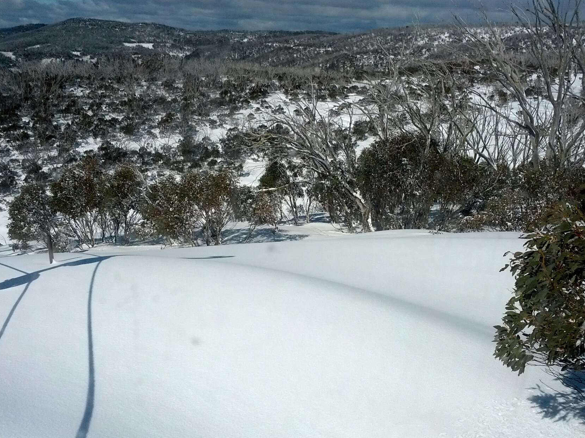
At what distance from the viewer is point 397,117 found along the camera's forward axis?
18941mm

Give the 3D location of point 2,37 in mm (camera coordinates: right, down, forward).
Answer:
(-37115, -23308, 70051)

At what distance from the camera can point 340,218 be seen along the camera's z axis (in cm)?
1894

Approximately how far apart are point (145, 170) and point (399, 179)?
14.6m

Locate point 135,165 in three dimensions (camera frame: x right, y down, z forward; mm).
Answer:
(-7113, -2441, 24459)

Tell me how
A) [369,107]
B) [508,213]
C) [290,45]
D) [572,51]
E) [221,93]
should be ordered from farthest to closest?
[290,45] > [221,93] > [369,107] > [572,51] > [508,213]

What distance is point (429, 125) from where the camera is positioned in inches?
665

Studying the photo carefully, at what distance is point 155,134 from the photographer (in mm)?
30249

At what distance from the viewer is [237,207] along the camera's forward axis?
16.5 meters

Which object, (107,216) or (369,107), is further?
(369,107)

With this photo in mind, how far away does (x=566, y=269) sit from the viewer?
343cm

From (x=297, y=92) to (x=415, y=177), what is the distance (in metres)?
21.7

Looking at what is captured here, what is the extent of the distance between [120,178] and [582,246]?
16.5 m

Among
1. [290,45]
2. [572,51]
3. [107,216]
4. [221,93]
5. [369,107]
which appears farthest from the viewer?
[290,45]

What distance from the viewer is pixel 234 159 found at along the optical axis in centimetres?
2761

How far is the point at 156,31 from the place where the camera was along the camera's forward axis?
264 ft

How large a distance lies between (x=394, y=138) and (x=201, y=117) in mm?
19272

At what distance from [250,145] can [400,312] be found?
1157 centimetres

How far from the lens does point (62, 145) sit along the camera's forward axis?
27.5 metres

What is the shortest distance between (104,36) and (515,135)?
61.1m

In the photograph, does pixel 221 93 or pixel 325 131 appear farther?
pixel 221 93

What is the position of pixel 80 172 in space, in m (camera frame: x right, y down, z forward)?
(-7.30, -1.62, 18.70)

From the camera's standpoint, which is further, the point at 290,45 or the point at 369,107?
the point at 290,45
